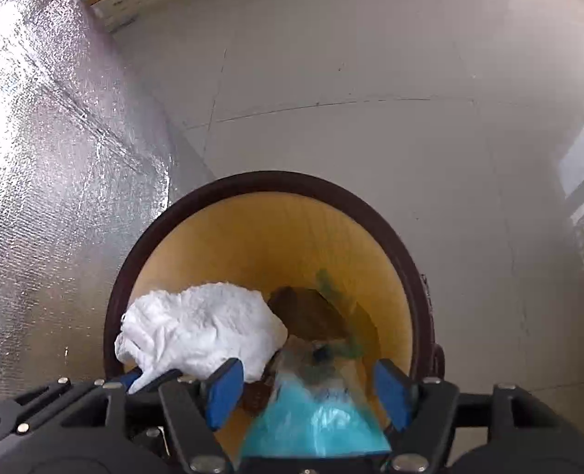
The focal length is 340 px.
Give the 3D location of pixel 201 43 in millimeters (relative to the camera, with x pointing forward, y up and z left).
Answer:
(1245, 818, 386)

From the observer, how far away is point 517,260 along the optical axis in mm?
681

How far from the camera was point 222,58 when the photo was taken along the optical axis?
1.16 m

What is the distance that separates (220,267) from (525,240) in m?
0.73

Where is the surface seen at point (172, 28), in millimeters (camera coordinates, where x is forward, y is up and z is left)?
(1377, 1026, 584)

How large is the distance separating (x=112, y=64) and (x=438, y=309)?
75.5 cm

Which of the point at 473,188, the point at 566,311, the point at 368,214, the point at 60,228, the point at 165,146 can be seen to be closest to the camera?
the point at 368,214

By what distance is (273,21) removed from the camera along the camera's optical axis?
1.20 m

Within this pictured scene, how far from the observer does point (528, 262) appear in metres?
0.67

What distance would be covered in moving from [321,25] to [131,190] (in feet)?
3.51

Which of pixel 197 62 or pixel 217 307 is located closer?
pixel 217 307

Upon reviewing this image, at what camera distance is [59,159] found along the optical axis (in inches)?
11.80

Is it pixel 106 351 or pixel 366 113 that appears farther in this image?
pixel 366 113

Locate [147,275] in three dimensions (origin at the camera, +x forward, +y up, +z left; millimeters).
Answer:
(277, -30, 125)

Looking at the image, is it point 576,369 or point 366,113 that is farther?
point 366,113

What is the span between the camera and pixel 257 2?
129.2 centimetres

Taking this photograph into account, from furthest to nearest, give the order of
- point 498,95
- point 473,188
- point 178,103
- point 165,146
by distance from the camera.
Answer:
point 178,103 → point 498,95 → point 473,188 → point 165,146

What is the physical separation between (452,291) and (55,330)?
0.73m

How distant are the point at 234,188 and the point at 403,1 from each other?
134.9cm

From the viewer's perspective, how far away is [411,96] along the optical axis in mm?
912

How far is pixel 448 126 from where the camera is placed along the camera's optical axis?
84.9 cm

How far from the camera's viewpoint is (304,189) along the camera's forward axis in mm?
261

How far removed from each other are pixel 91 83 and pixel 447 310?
76.3cm
